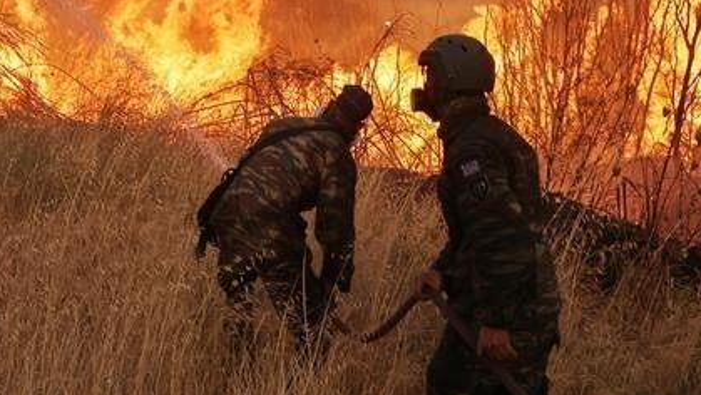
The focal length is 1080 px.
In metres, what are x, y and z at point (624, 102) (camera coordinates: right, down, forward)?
(2.00, -0.69, 7.76)

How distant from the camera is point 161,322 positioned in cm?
450

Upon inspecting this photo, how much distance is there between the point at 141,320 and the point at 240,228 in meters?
0.59

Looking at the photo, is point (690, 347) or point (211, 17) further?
point (211, 17)

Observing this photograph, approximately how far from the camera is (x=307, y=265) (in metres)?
4.56

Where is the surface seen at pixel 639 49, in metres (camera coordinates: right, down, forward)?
(2.13, -1.09, 7.82)

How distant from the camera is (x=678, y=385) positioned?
165 inches

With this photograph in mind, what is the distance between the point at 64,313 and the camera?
14.7ft

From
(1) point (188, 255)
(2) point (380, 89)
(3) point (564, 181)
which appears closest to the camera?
(1) point (188, 255)

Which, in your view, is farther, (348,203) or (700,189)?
(700,189)

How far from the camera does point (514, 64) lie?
8.21 metres

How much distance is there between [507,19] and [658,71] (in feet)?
4.15

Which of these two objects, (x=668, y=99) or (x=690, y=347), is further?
(x=668, y=99)

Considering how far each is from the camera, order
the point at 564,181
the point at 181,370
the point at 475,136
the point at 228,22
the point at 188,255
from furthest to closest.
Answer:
the point at 228,22
the point at 564,181
the point at 188,255
the point at 181,370
the point at 475,136

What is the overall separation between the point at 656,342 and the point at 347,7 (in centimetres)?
749

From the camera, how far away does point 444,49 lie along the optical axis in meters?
3.44

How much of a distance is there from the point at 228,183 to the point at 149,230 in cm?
142

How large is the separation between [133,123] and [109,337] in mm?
5583

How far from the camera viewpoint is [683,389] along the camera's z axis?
418 cm

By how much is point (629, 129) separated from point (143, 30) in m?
12.0

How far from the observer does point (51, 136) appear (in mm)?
8955

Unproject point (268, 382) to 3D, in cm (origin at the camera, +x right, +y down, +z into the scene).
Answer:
(-31, 71, 423)

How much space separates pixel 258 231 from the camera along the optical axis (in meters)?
4.59
